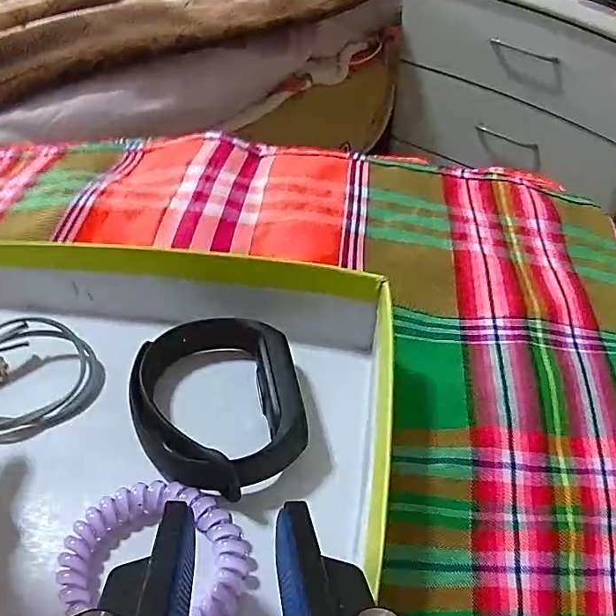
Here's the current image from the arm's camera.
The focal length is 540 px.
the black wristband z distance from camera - 6.1 inches
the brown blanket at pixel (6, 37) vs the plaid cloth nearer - The plaid cloth
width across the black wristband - 2.0 inches
